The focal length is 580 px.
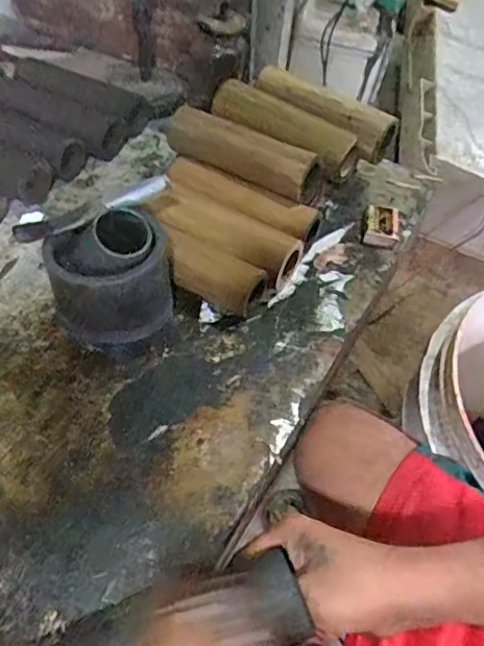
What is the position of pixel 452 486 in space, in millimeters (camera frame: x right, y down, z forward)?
(182, 142, 507)

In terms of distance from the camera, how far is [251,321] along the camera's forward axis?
577 mm

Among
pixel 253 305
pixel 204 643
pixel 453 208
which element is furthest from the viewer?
pixel 453 208

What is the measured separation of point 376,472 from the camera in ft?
1.70

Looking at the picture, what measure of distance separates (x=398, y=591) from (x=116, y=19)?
0.78 metres

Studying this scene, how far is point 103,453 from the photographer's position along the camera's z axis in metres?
0.47

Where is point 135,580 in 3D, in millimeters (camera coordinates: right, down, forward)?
(-76, 184, 411)

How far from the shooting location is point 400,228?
0.69 meters

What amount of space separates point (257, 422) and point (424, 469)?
153 mm

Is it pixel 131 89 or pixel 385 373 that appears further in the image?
pixel 385 373

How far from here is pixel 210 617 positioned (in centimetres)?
27.1

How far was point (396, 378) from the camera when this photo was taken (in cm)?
111.5

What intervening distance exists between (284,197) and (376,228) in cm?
12.7

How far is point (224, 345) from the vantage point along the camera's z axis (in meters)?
0.56

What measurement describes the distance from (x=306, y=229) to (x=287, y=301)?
3.10 inches

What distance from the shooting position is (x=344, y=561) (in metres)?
0.35

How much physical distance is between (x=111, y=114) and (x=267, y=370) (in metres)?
0.40

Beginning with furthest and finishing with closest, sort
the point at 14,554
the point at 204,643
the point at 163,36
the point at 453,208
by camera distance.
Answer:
the point at 453,208 → the point at 163,36 → the point at 14,554 → the point at 204,643

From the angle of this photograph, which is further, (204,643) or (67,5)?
(67,5)

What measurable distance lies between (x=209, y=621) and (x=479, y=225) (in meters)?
0.95

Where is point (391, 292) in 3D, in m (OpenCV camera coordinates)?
(0.292, -0.060, 1.149)

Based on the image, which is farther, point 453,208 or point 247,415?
point 453,208

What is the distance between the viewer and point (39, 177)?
66.9cm
